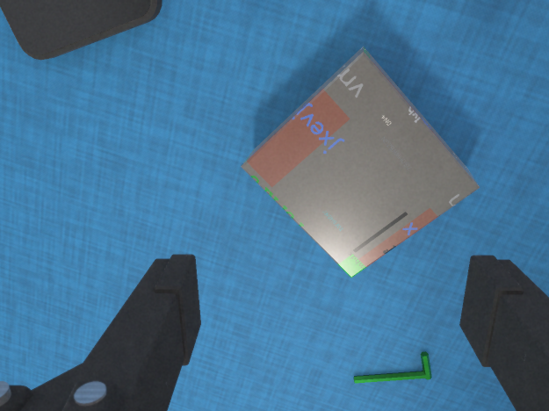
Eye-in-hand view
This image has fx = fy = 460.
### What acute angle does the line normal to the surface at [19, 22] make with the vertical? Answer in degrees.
0 degrees

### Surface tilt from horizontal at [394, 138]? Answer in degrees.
0 degrees

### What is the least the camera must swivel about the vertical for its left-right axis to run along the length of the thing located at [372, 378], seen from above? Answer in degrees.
14 degrees

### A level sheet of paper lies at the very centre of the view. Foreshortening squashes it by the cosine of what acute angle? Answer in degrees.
26 degrees

